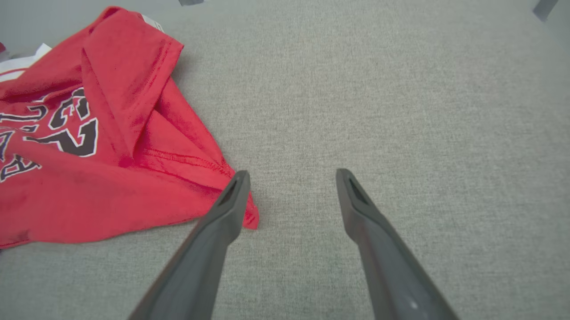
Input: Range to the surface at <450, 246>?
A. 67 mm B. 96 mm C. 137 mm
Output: C
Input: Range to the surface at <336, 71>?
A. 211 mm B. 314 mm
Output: A
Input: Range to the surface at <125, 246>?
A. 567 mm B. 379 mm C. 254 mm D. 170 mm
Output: D
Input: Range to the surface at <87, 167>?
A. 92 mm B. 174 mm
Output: B
